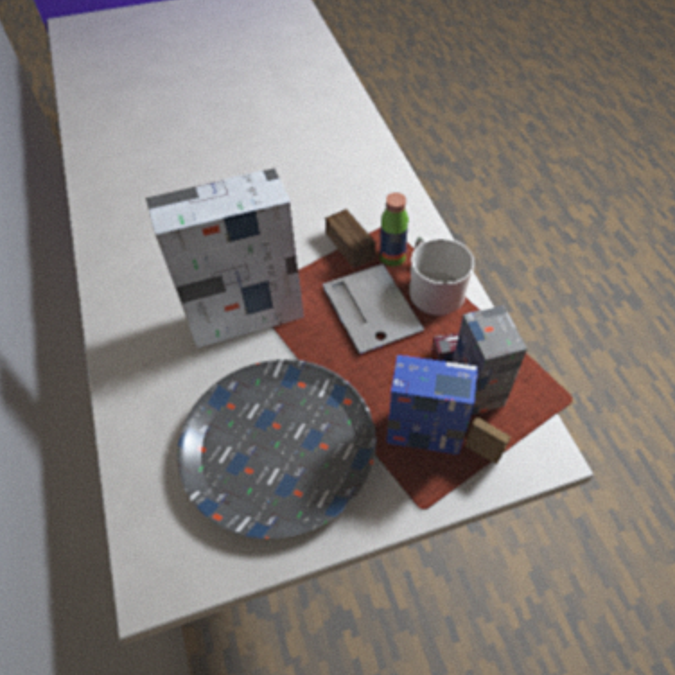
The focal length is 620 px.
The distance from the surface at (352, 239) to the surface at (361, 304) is 111 mm.
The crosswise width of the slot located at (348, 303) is 21 mm.
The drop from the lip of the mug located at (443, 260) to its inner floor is 70 mm.
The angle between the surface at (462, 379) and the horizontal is 0°.
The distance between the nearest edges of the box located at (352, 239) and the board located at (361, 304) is 19 mm.
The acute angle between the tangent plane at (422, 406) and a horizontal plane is 90°.
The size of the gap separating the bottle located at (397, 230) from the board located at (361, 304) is 9 mm.
